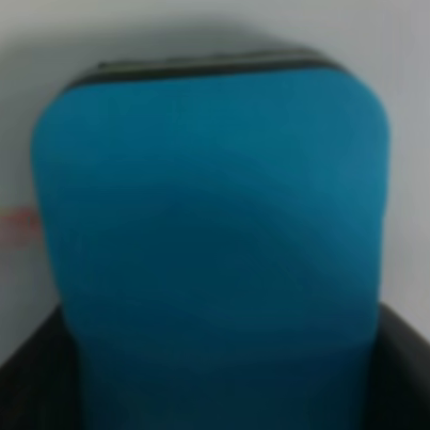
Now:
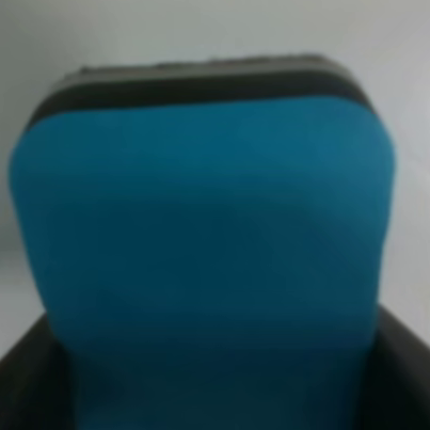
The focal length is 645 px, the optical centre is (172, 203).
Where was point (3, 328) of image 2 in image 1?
out of view
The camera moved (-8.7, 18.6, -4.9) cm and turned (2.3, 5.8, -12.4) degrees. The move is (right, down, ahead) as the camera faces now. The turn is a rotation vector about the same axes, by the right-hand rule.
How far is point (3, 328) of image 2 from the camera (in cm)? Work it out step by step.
Same point in image 1: out of view, so can't triangulate
Depth ≈ 20.5 cm
